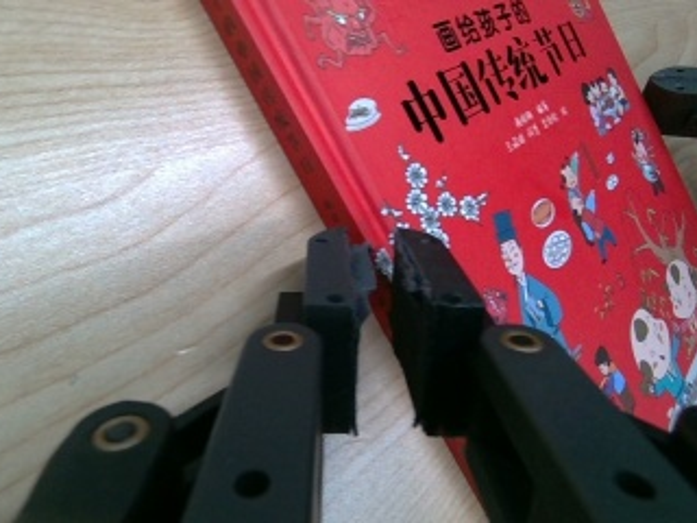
Input: Answer this for the image: the point at column 371, row 107 closer to the camera than the point at column 46, row 336?
Output: No
Input: Answer this for the image: the point at column 382, row 238 closer to the camera than the point at column 604, row 81?
Output: Yes
Input: Answer this for the image: the point at column 275, row 157 closer to the camera than the point at column 3, row 127?
Output: No
Input: Could you check if the point at column 55, row 129 is closer to the camera than 0.04 m?
Output: No
